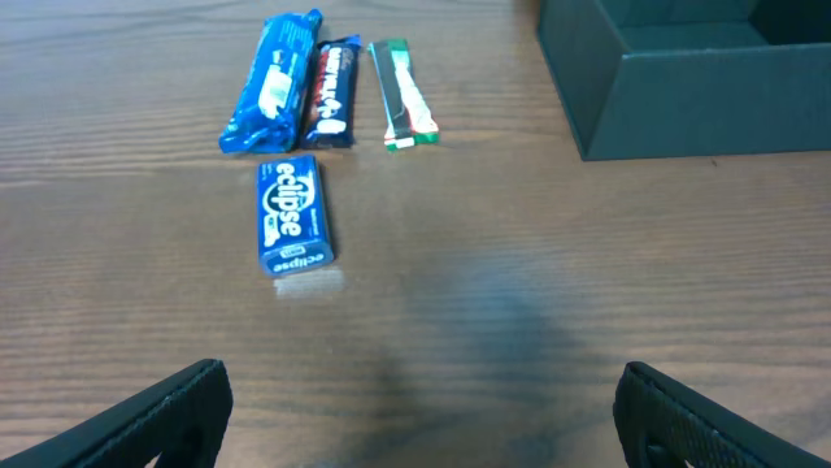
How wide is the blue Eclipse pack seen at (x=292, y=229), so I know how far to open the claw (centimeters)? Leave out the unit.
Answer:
3.8
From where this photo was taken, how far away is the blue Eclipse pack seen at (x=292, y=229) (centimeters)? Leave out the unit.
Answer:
23.8
